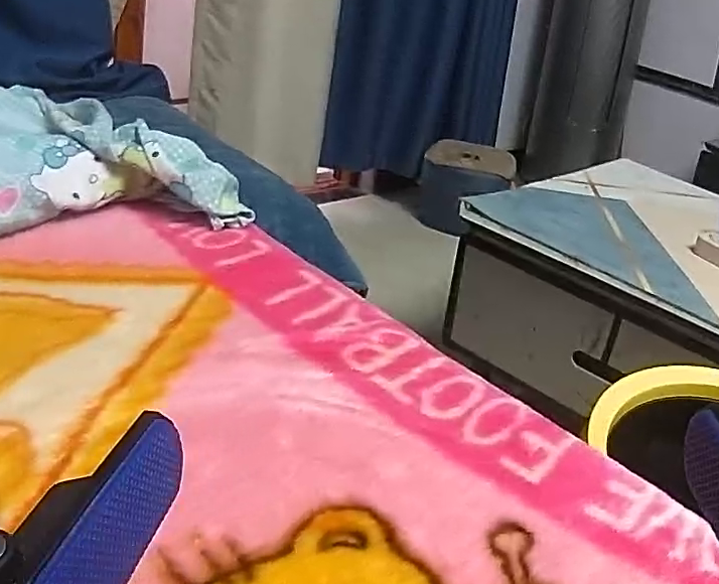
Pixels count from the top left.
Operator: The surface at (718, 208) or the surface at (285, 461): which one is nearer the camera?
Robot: the surface at (285, 461)
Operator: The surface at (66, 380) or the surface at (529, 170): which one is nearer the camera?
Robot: the surface at (66, 380)
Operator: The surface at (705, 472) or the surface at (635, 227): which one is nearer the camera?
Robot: the surface at (705, 472)
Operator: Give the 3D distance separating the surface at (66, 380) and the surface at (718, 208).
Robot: 1299 millimetres
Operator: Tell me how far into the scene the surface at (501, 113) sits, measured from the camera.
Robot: 2462 millimetres
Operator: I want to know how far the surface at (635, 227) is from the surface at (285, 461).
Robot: 917 millimetres
